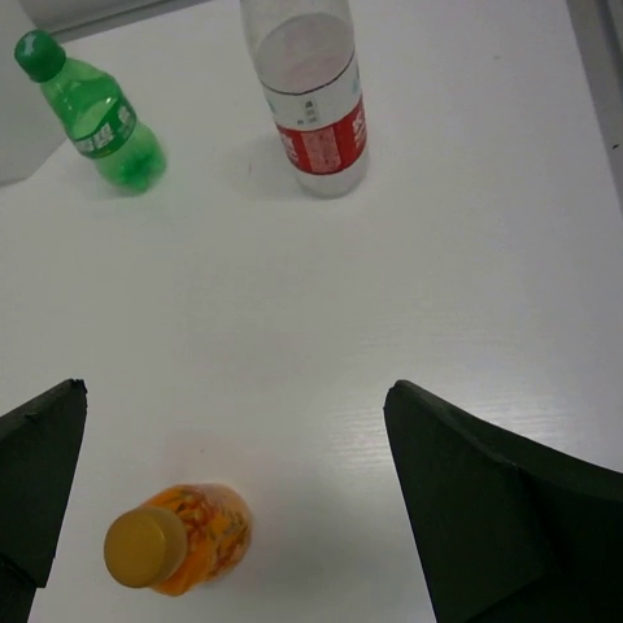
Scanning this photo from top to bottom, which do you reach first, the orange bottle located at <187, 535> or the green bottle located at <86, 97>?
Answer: the green bottle
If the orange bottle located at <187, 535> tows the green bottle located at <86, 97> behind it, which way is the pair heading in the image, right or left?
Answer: right
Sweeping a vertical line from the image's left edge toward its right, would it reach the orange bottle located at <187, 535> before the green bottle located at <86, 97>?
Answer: no
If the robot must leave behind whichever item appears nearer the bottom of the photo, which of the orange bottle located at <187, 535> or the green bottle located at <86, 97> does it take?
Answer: the green bottle
